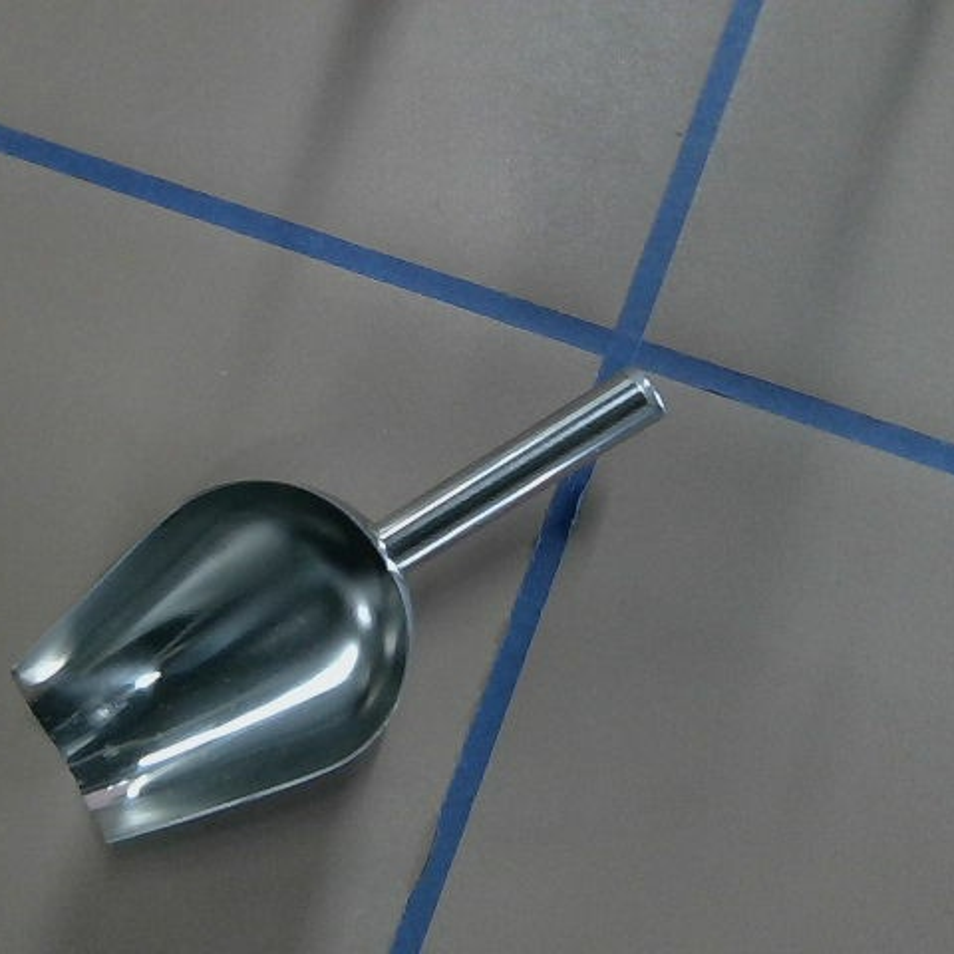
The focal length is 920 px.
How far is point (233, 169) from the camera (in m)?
0.34
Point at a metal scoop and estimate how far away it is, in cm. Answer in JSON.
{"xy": [227, 666], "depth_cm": 31.6}
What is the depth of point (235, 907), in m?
0.33
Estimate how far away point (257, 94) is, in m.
0.34
